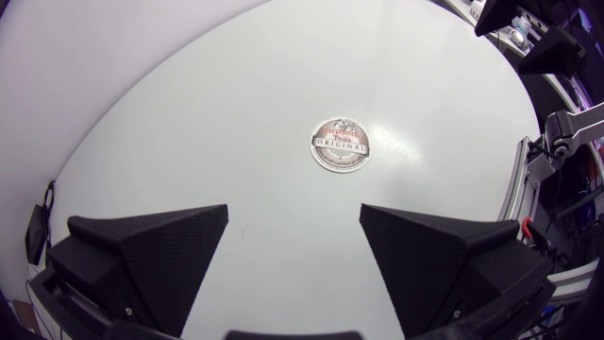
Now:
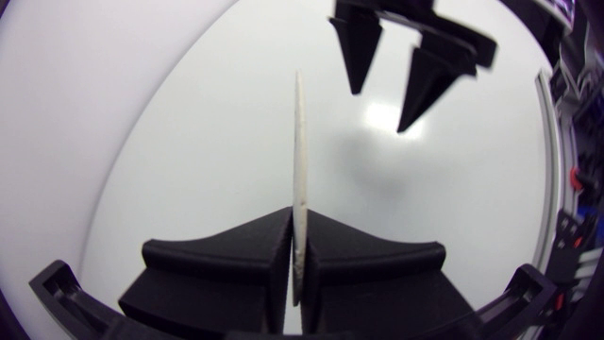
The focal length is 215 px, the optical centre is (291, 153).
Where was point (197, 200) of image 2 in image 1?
[214, 121]
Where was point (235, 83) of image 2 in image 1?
[277, 51]
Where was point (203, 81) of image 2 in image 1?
[251, 40]
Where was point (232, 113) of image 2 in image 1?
[267, 71]
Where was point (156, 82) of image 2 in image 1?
[208, 26]
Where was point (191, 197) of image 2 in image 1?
[210, 118]
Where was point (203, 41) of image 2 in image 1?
[260, 10]
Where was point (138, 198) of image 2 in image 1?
[159, 108]
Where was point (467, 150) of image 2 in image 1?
[433, 161]
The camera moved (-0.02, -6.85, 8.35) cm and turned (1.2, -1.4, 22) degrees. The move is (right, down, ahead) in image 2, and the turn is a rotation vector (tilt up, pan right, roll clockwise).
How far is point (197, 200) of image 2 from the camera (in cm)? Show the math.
In image 1: (214, 121)
Lens distortion: too large to triangulate
Depth by eye ≈ 30.6 cm
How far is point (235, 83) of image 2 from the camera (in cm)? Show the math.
In image 1: (277, 51)
Lens distortion: too large to triangulate
Depth by eye ≈ 38.6 cm
